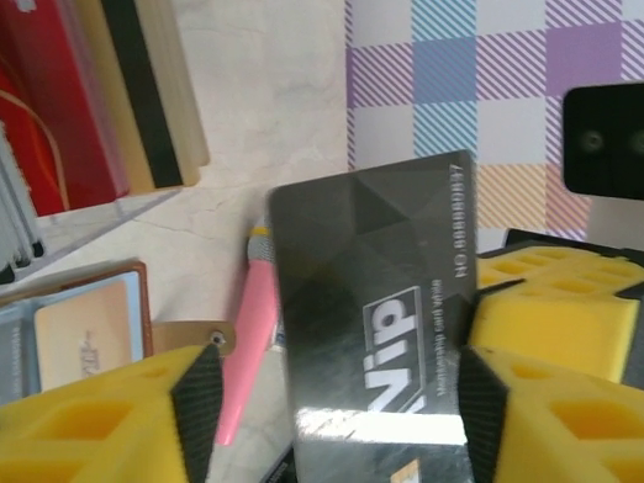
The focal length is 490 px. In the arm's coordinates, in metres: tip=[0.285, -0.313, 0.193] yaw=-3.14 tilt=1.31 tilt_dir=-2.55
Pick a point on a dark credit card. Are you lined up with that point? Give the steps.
Dark credit card: at (380, 298)
Where the gripper would land if lowered straight down: (320, 370)
Offset right in the picture ≈ 0.010 m
Offset up in the picture ≈ 0.013 m
Picture right, in the arm's axes = (cos(yaw), sin(yaw)) = (cos(-3.14), sin(-3.14)) = (-1.000, -0.002)
Picture up, in the arm's axes = (-sin(yaw), cos(yaw)) = (0.002, -1.000)
Move = offset right × picture right + offset up × picture up = 0.010 × (-1.000, -0.002) + 0.013 × (0.002, -1.000) = (-0.010, -0.013) m
Target = tip + move = (0.285, -0.313) + (-0.010, -0.013) = (0.275, -0.326) m
Length of the move = √((-0.010)² + (-0.013)²) = 0.016 m
Lined up (within 0.02 m)? 0.016 < 0.02, so yes
